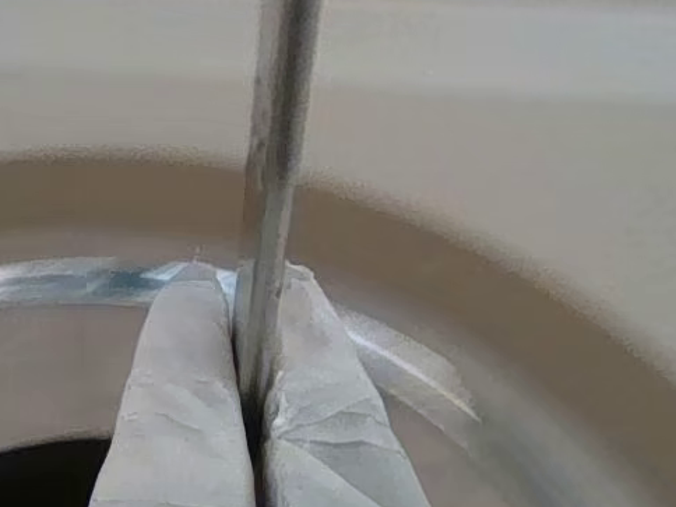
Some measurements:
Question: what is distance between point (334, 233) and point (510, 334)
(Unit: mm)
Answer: 50 millimeters

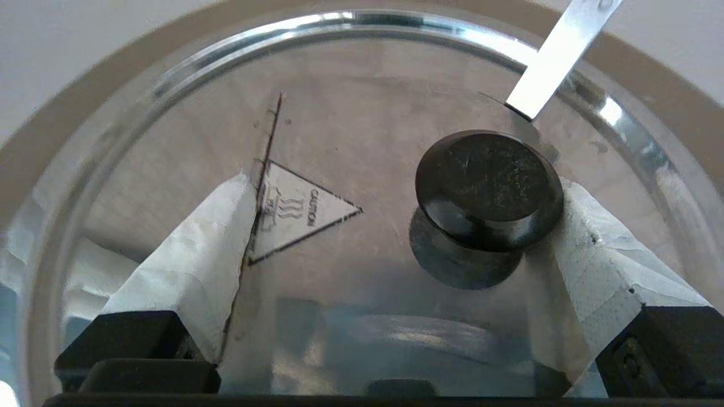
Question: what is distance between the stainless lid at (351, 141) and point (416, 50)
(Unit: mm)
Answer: 63 millimeters

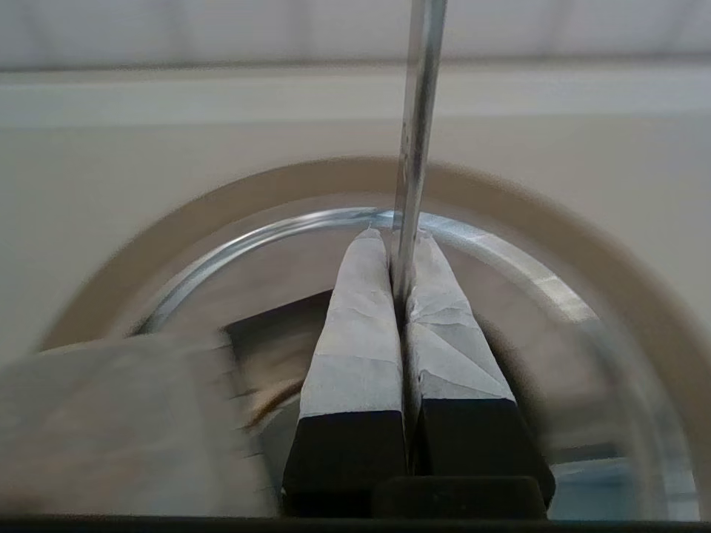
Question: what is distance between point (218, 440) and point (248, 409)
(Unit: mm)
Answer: 17 millimeters

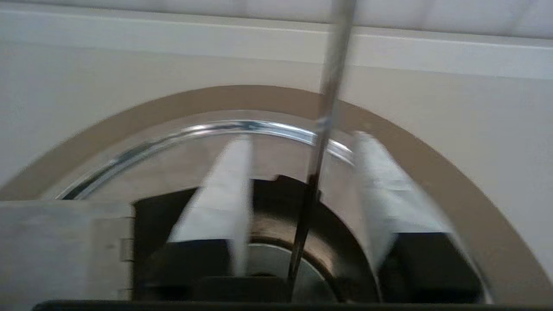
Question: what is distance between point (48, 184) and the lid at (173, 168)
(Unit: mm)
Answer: 68 millimeters

